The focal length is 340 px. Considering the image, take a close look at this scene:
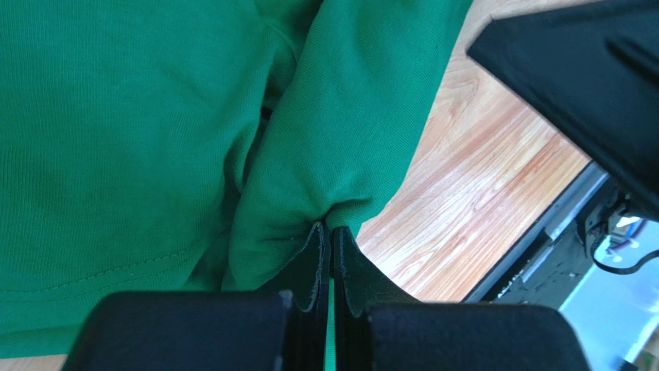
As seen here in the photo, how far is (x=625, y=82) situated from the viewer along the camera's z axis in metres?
0.089

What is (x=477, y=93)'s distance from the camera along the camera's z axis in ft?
0.752

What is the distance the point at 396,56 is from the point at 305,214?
73 millimetres

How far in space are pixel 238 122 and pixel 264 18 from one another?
1.85 inches

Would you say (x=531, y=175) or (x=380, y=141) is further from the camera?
(x=531, y=175)

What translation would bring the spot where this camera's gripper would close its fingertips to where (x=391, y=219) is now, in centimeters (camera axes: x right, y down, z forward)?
(3.8, 0.1, 6.9)

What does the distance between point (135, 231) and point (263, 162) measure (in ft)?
0.199

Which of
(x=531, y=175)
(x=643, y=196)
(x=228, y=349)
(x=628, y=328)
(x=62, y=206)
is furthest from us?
(x=628, y=328)

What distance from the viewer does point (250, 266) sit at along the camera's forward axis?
14.9 cm

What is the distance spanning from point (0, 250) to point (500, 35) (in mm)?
180

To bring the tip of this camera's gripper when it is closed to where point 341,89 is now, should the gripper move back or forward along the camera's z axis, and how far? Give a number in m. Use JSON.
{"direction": "back", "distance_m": 0.019}

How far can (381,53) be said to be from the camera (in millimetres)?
130

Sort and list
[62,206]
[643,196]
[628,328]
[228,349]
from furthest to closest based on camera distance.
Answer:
[628,328] > [62,206] > [643,196] > [228,349]

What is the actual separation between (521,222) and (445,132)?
0.149 m

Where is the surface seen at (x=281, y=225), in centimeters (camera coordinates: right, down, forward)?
(-2.2, 1.6, 14.3)

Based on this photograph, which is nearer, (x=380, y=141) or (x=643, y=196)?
(x=643, y=196)

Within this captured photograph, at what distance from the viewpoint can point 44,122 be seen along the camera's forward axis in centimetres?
11.3

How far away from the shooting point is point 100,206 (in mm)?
130

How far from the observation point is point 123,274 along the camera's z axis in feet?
0.455

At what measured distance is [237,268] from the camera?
0.150 m

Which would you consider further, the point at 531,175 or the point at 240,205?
the point at 531,175

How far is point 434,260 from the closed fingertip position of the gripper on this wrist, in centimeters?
13.5

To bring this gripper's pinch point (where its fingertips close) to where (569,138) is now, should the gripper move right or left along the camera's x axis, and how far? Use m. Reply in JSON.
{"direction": "right", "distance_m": 0.070}

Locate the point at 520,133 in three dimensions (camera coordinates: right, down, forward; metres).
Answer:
(0.151, -0.045, 0.269)

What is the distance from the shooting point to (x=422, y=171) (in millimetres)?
221

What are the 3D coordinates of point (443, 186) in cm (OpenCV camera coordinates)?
(7.7, -0.1, 23.6)

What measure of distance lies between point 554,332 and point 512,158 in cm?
27.4
